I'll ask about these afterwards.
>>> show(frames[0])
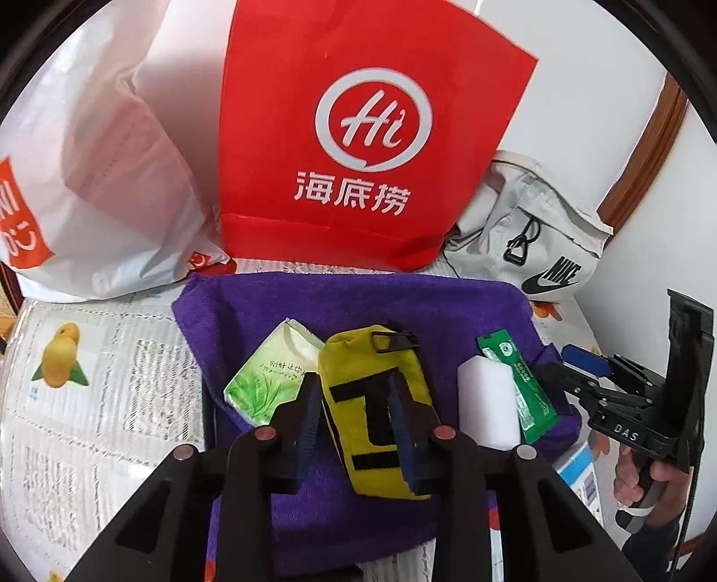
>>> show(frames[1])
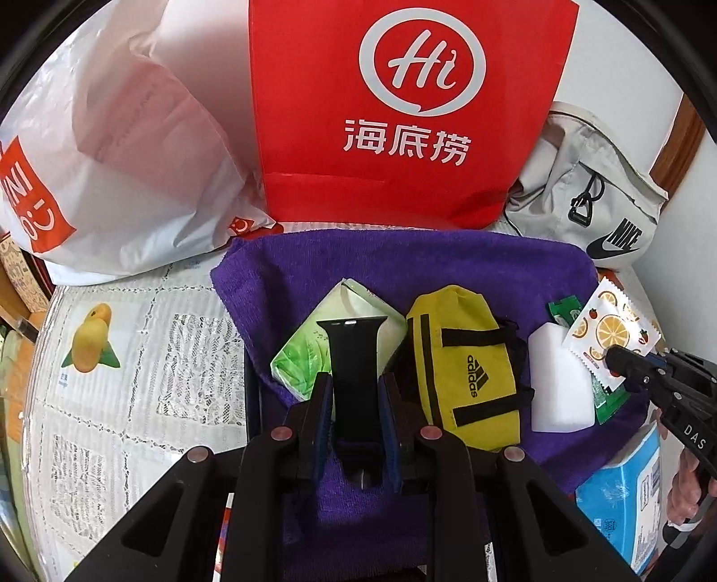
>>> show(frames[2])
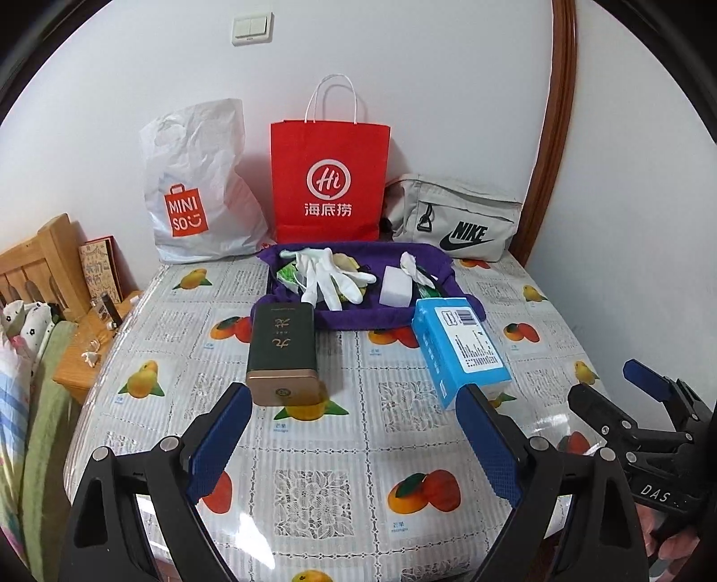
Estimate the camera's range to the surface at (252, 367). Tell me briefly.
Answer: 27.9 centimeters or so.
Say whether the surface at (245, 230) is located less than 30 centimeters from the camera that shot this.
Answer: No.
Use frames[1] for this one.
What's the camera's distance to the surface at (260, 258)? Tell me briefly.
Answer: It's roughly 16.8 centimeters from the lens.
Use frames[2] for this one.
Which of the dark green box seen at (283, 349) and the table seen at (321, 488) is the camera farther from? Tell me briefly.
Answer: It's the dark green box.
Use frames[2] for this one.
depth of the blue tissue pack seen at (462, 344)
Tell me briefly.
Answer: Depth: 33.5 centimeters.
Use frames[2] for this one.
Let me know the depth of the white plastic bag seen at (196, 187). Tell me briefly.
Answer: Close to 38.8 centimeters.
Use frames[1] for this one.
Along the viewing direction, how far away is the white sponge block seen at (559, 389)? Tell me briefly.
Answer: About 14.5 centimeters from the camera.
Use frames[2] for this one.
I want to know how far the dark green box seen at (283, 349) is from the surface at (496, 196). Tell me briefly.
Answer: About 58.5 centimeters apart.
